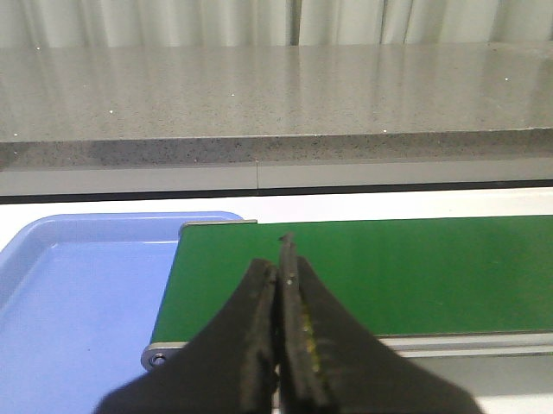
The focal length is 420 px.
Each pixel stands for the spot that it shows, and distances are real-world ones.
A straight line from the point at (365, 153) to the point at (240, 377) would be 543mm long.
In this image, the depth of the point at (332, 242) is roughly 406mm.
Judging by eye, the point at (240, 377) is 65mm from the camera.
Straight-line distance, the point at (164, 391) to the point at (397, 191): 593mm.
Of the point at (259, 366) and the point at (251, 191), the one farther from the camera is the point at (251, 191).
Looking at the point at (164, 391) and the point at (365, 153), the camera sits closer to the point at (164, 391).
